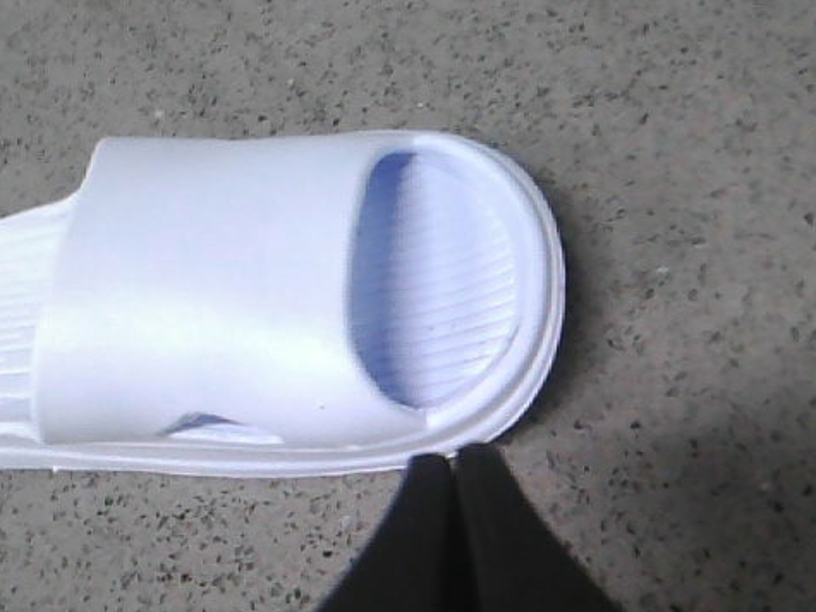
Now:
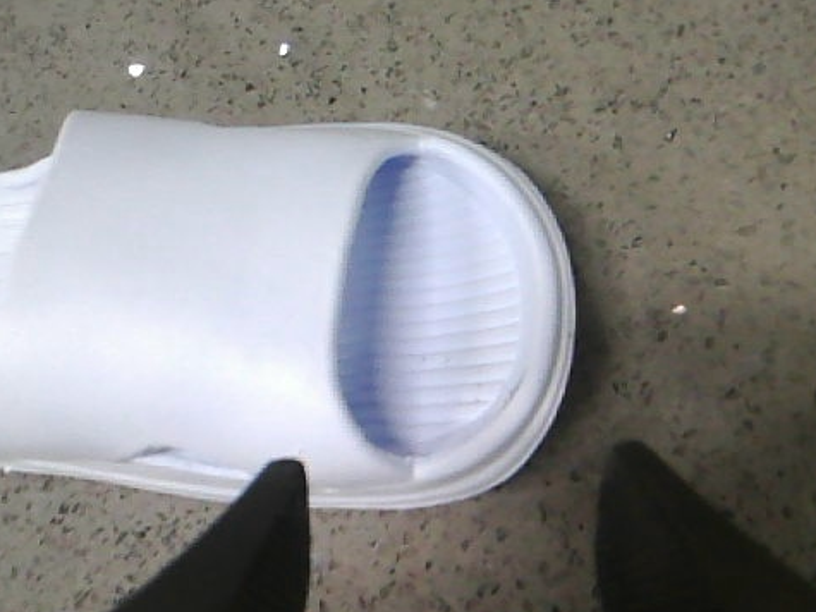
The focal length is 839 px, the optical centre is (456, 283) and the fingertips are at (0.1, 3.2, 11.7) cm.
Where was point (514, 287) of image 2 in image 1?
[508, 255]
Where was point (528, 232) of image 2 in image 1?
[518, 207]
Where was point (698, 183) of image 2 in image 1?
[671, 157]
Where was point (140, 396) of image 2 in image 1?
[177, 368]
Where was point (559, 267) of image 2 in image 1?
[547, 233]
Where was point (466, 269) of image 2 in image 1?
[464, 247]
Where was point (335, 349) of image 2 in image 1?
[349, 316]
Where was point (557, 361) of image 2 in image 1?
[550, 310]
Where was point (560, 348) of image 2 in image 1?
[552, 298]
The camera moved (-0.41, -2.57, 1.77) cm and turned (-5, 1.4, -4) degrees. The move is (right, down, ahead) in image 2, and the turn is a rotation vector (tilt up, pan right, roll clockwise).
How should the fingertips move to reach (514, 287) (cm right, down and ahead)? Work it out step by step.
Same point in image 1: (508, 255)
Lens distortion: small
Corrected for the turn = (508, 255) rotated by (5, -1.4, 4) degrees = (492, 184)
Disparity in y = 184 − 287 = -103 px
Pixels from centre = 184 − 283 = -99 px
Depth = (focal length × move down − pixels from centre × move ahead) / disparity = (839 × (-2.57) − (-99) × 1.77) / (-103) = (-2156.23 − (-175.23)) / (-103) = -1981 / (-103) = 19.2 cm
Right of the camera = (x − centre x) × depth / focal length = (514 − 456) × 19.2 / 839 = 1.3 cm
Down from the camera = (y − centre y) × depth / focal length = (287 − 283) × 19.2 / 839 = 0.1 cm
From the fingertips = (right, down, depth) − fingertips = (1.3, 0.1, 19.2) − (0.1, 3.2, 11.7) = (1.2, -3.1, 7.5) cm
Between the fingers? no
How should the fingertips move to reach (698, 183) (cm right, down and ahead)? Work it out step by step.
Same point in image 1: (671, 157)
Lens distortion: small
Corrected for the turn = (671, 157) rotated by (5, -1.4, 4) degrees = (664, 97)
Disparity in y = 97 − 183 = -86 px
Pixels from centre = 97 − 283 = -186 px
Depth = (focal length × move down − pixels from centre × move ahead) / disparity = (839 × (-2.57) − (-186) × 1.77) / (-86) = (-2156.23 − (-329.22)) / (-86) = -1827.01 / (-86) = 21.2 cm
Right of the camera = (x − centre x) × depth / focal length = (698 − 456) × 21.2 / 839 = 6.1 cm
Down from the camera = (y − centre y) × depth / focal length = (183 − 283) × 21.2 / 839 = -2.5 cm
From the fingertips = (right, down, depth) − fingertips = (6.1, -2.5, 21.2) − (0.1, 3.2, 11.7) = (6.0, -5.7, 9.5) cm
Between the fingers? no
